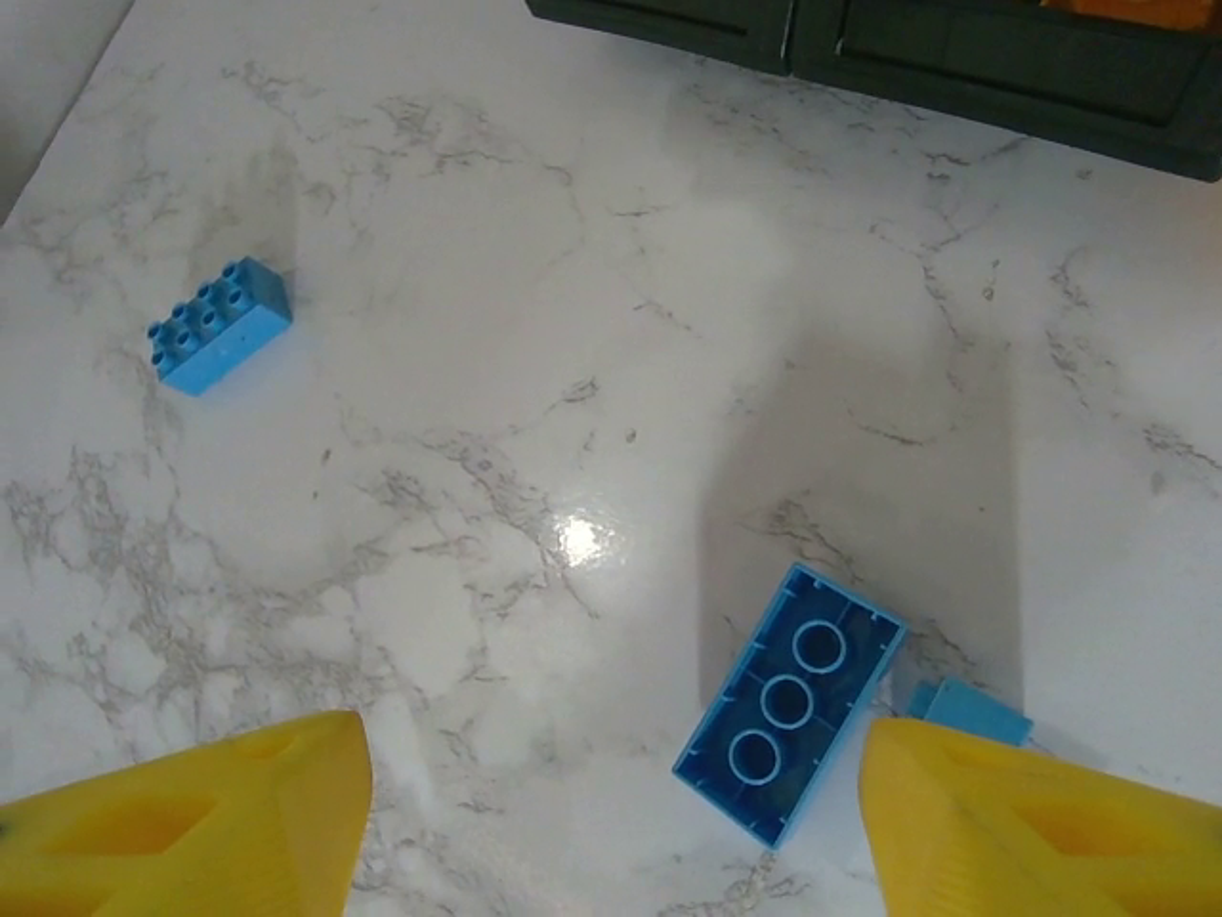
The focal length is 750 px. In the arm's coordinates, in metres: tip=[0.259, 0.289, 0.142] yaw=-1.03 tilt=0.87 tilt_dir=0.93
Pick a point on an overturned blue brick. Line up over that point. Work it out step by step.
Overturned blue brick: at (795, 702)
Spot straight below the gripper: (792, 751)
Error right in the picture ≈ 0.001 m
Error up in the picture ≈ 0.012 m
Picture right, in the arm's axes = (cos(yaw), sin(yaw)) = (cos(-1.03), sin(-1.03)) = (0.515, -0.857)
Picture up, in the arm's axes = (-sin(yaw), cos(yaw)) = (0.857, 0.515)
Move = error right × picture right + error up × picture up = 0.001 × (0.515, -0.857) + 0.012 × (0.857, 0.515) = (0.011, 0.005) m
Target = tip + move = (0.259, 0.289) + (0.011, 0.005) = (0.270, 0.294) m
Length of the move = √(0.011² + 0.005²) = 0.012 m
Lined up to begin with (within 0.02 m)? 0.012 < 0.02, so yes
